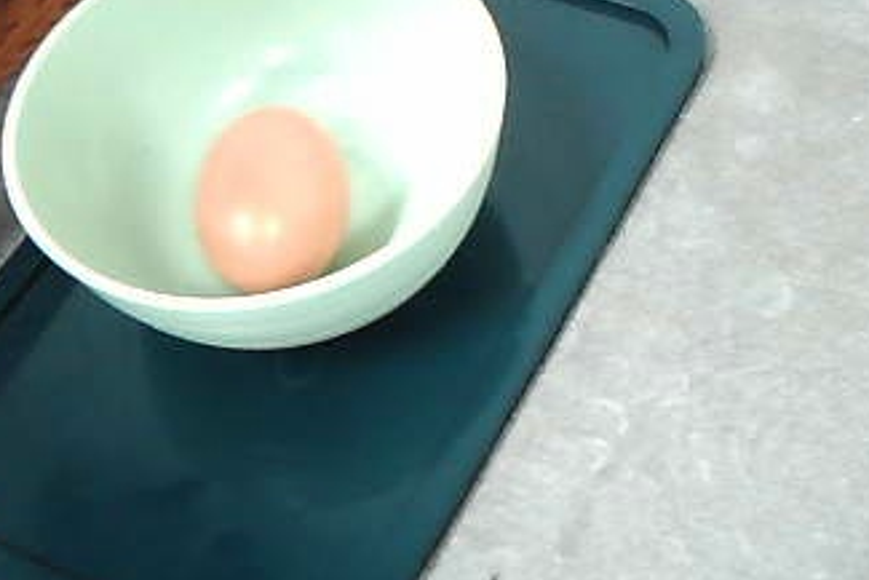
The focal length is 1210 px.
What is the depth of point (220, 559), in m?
0.322
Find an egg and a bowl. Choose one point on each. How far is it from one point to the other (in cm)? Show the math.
Egg: at (274, 175), depth ~ 33.1 cm
Bowl: at (338, 22), depth ~ 36.1 cm
Offset across the image ~ 5.3 cm
Depth offset = 36.1 - 33.1 = 3.0 cm
Distance = sqrt(offset across the image**2 + depth offset**2) = sqrt(5.3**2 + 3.0**2) = 6.1 cm
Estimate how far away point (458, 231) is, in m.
0.318
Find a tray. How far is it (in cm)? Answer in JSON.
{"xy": [60, 463], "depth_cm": 34.1}
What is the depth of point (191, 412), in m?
0.346
